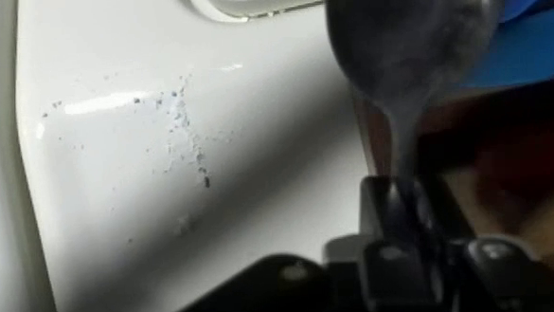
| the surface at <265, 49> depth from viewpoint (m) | 0.28 |
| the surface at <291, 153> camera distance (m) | 0.28 |
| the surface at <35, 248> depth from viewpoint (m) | 0.29 |
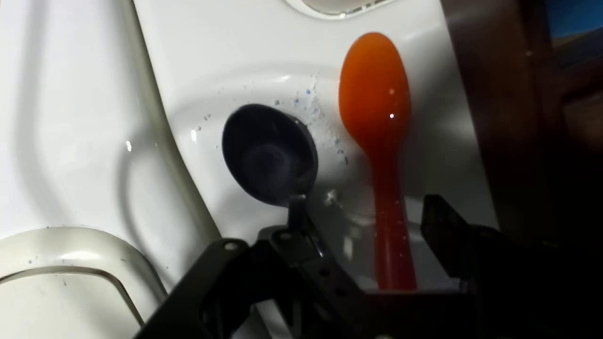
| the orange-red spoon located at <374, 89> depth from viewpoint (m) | 0.15 |
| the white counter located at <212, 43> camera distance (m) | 0.17 |
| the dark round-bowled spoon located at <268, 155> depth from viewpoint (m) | 0.15 |
